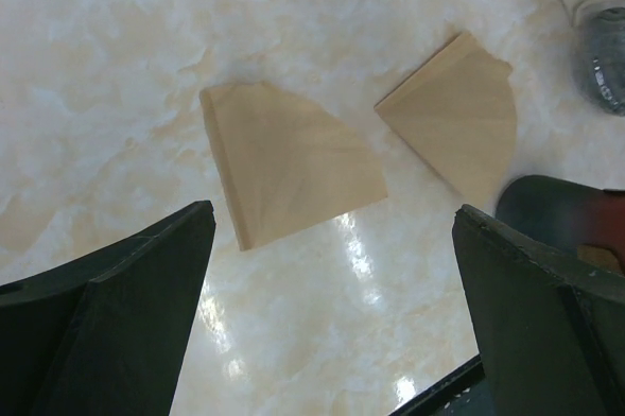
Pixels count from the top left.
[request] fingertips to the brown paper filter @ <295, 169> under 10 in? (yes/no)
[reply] yes
